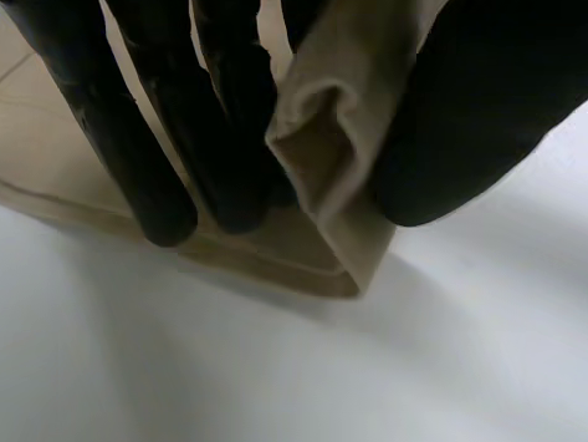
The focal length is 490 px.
distance camera pixel (255, 360)
Use inches.

7.6 in

What's the range from the camera to pixel (449, 341) in inches?

7.7 in

If I'm looking through this camera, how far away is pixel (468, 389) in inches?

7.3 in

Work out how far pixel (509, 234) is from the camera's viewpoint. Use inches.

8.7 in

